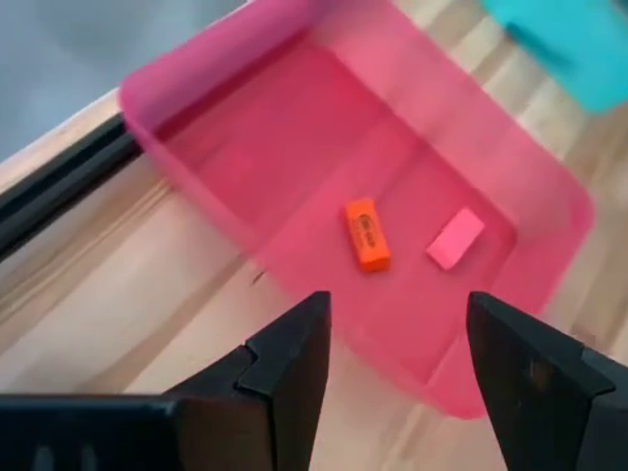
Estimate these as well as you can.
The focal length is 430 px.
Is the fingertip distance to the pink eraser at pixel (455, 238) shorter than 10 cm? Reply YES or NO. NO.
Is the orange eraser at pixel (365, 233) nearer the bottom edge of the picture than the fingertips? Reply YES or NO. NO.
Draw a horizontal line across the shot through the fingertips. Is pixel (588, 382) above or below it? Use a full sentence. Pixel (588, 382) appears below the fingertips in the shot.
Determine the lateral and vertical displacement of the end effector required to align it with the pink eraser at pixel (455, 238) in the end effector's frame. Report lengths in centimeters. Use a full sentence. It's 5.5 cm to the right and 5.3 cm down in the gripper's frame.
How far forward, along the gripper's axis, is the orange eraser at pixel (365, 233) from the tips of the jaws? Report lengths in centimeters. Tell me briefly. Roughly 18.0 cm ahead of the tips.
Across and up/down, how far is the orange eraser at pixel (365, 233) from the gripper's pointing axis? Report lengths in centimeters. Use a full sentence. Move the gripper 1.2 cm to the left and 4.1 cm down.
